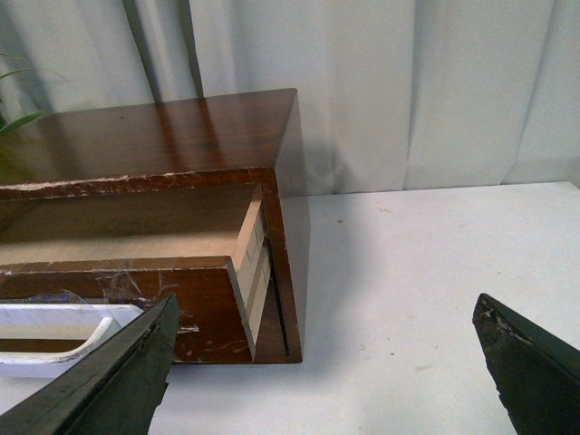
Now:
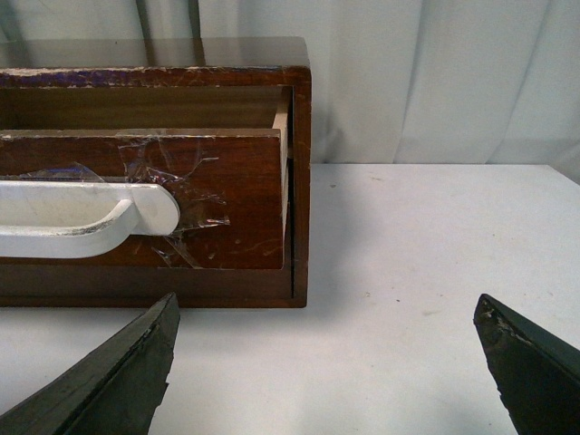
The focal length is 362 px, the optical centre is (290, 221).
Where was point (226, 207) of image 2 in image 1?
[193, 319]
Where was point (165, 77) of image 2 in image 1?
[146, 183]
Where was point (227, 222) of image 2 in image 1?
[197, 329]
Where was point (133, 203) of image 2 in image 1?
[114, 319]
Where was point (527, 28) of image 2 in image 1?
[529, 54]
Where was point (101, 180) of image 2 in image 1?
[86, 303]
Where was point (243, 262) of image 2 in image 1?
[216, 358]
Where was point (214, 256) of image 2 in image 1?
[191, 353]
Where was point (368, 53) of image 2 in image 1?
[365, 92]
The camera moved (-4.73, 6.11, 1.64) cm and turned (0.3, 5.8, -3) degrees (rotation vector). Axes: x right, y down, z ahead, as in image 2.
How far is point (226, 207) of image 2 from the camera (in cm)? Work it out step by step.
Match in image 1: (193, 319)
Lens distortion: small
Corrected for the turn = (193, 319) rotated by (-0.3, -5.8, 3) degrees = (147, 318)
Shift in y = 318 - 207 = 111 px
Pixels from centre = 318 - 221 = 97 px
Depth = (focal length × move down - pixels from centre × move ahead) / shift = (362 × 6.11 - 97 × 1.64) / 111 = (2211.82 - 159.08) / 111 = 2052.74 / 111 = 18.5 cm
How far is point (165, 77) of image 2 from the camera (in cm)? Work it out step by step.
Match in image 1: (146, 183)
Lens distortion: small
Corrected for the turn = (146, 183) rotated by (-0.3, -5.8, 3) degrees = (104, 174)
Shift in y = 174 - 77 = 97 px
Pixels from centre = 174 - 221 = -47 px
Depth = (focal length × move down - pixels from centre × move ahead) / shift = (362 × 6.11 - (-47) × 1.64) / 97 = (2211.82 - (-77.08)) / 97 = 2288.9 / 97 = 23.6 cm
